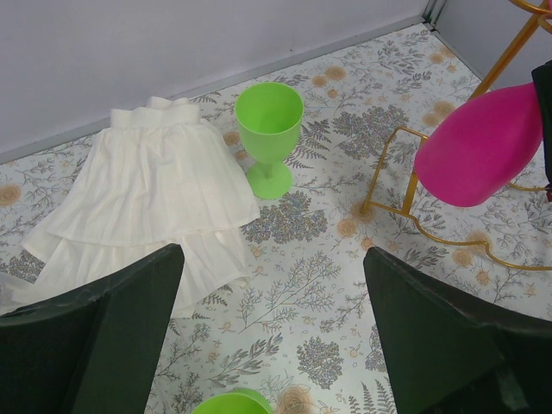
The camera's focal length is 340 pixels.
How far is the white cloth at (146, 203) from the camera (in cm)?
50.8
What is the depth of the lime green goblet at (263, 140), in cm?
41.3
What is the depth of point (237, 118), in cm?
39.1
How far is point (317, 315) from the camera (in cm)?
45.6
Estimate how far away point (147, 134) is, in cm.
50.9
